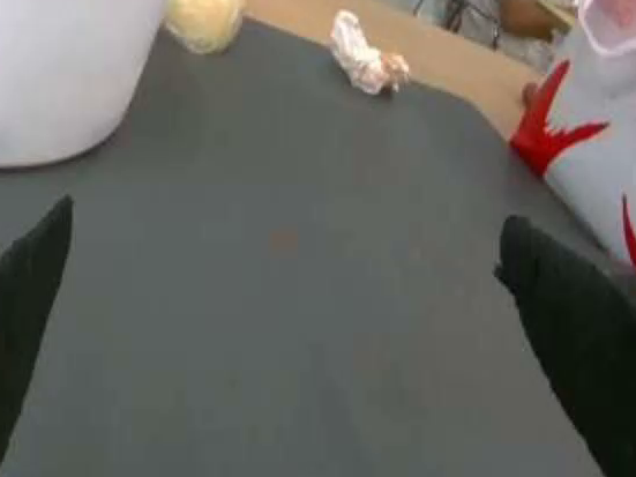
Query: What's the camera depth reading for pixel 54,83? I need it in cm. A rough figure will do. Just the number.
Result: 22
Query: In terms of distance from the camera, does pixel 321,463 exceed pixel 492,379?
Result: No.
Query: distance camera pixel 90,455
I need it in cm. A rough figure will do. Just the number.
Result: 17
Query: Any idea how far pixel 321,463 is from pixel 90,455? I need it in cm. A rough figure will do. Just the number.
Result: 9
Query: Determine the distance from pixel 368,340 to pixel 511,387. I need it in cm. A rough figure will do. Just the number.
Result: 8
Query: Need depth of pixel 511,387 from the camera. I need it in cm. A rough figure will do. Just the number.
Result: 31
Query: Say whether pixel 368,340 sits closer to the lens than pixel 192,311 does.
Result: No.
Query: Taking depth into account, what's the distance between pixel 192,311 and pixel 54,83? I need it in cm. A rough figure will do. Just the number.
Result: 9
